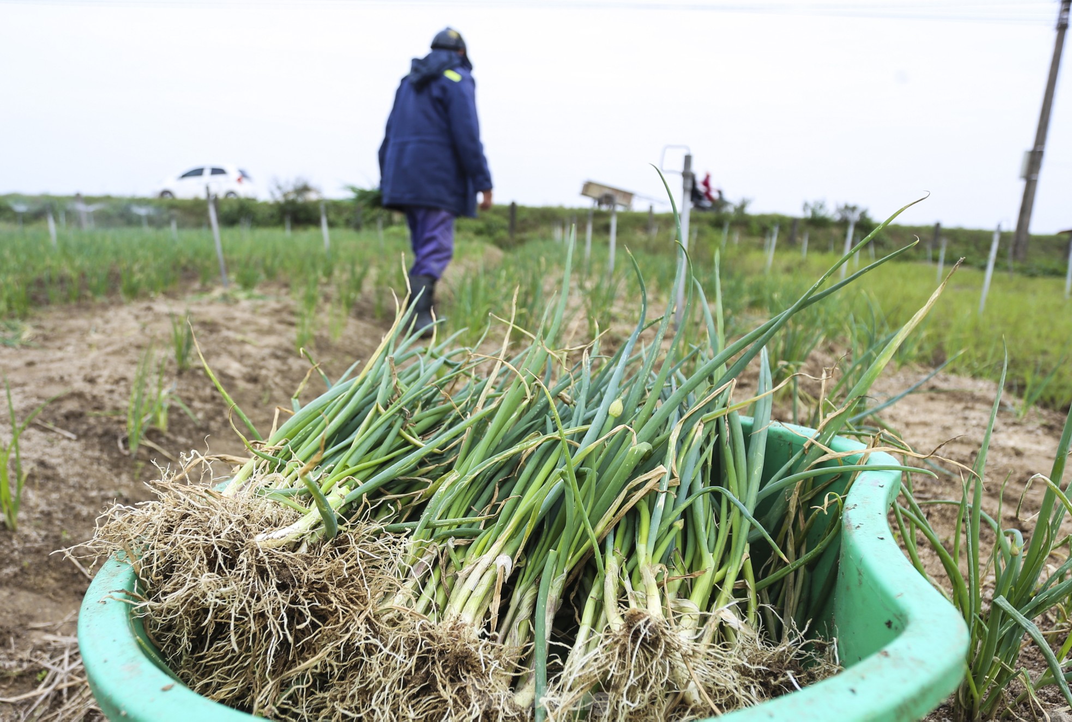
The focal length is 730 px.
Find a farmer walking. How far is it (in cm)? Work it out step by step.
Pixel: (433, 161)
Edge pixels: (427, 334), (444, 30)
Size in pixels = √((444 - 427)² + (334 - 30)²) = 304 px
Real size ≈ 166.7 cm
Depth = focal length × real size / size in pixels = 730 × 166.7 / 304 = 400.3 cm
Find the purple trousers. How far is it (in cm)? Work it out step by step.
Pixel: (431, 240)
Edge pixels: (429, 208), (433, 278)
Size in pixels = √((433 - 429)² + (278 - 208)²) = 70 px
Real size ≈ 38.9 cm
Depth = focal length × real size / size in pixels = 730 × 38.9 / 70 = 405.7 cm
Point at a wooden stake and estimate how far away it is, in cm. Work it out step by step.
Pixel: (217, 237)
Edge pixels: (207, 186), (226, 289)
Size in pixels = √((226 - 207)² + (289 - 186)²) = 105 px
Real size ≈ 70.2 cm
Depth = focal length × real size / size in pixels = 730 × 70.2 / 105 = 488.1 cm
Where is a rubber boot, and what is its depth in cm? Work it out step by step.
Pixel: (422, 302)
Edge pixels: (420, 274), (425, 338)
Size in pixels = √((425 - 420)² + (338 - 274)²) = 64 px
Real size ≈ 34.7 cm
Depth = focal length × real size / size in pixels = 730 × 34.7 / 64 = 395.8 cm
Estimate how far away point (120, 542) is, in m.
1.23
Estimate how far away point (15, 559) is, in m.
1.97
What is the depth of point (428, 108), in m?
4.00
